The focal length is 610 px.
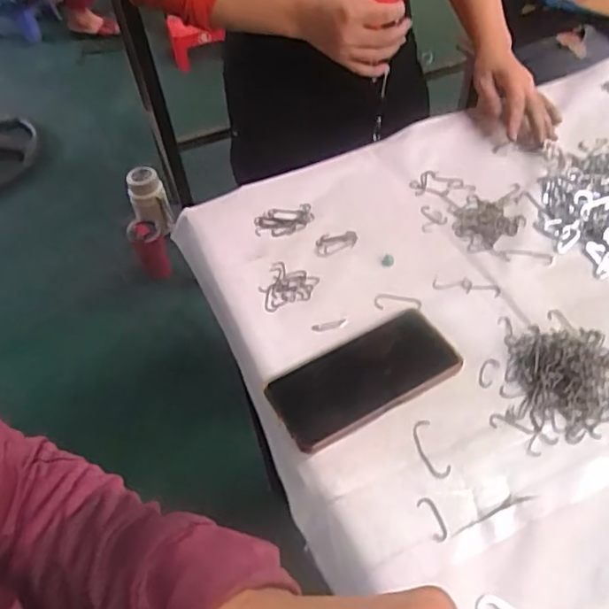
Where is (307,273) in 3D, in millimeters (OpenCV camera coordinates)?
(3, -33, 639)

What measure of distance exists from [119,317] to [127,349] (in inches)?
3.85

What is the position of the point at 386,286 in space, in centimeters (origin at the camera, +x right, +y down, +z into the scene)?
(8.3, -1.8, 61.8)

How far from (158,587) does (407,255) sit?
17.46 inches

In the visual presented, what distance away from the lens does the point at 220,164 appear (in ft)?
5.350

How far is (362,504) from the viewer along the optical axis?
478 millimetres

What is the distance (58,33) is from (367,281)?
2451 millimetres

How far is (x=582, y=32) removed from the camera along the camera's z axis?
3.310 feet

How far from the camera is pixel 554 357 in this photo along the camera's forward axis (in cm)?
52.8

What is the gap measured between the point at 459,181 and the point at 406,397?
303 millimetres

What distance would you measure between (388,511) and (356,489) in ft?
0.098

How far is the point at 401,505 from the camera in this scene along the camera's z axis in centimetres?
47.5

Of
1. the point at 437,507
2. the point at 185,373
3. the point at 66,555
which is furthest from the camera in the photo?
the point at 185,373

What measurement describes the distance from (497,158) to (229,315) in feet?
1.234

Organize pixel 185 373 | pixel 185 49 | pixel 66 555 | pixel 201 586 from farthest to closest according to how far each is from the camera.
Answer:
pixel 185 49, pixel 185 373, pixel 66 555, pixel 201 586

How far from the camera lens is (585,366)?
518 millimetres

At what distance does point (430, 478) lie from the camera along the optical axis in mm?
489

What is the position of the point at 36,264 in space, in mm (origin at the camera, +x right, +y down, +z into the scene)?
(-784, -118, 1787)

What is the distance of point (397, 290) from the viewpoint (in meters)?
0.612

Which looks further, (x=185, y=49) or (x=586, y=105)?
(x=185, y=49)

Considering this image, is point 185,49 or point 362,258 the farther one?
point 185,49

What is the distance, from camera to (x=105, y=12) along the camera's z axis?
255.7 cm

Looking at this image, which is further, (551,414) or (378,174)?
(378,174)
